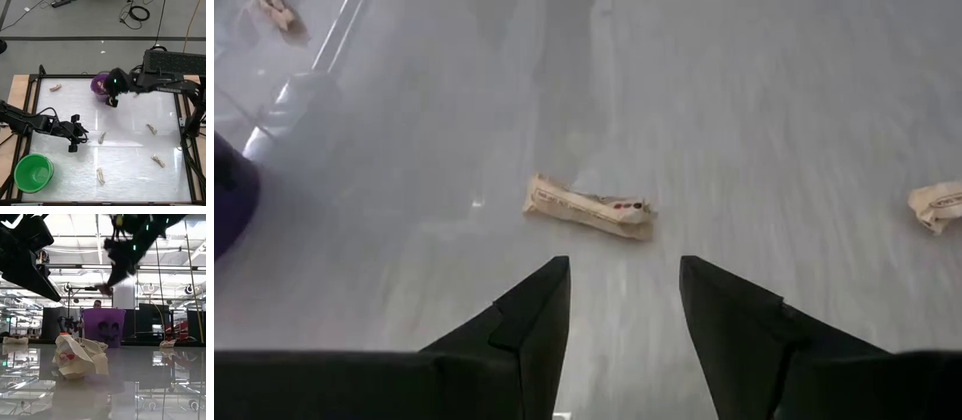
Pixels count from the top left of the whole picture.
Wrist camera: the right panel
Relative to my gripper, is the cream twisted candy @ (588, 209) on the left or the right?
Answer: left
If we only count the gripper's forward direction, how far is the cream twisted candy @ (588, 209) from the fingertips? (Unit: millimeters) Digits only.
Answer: 91
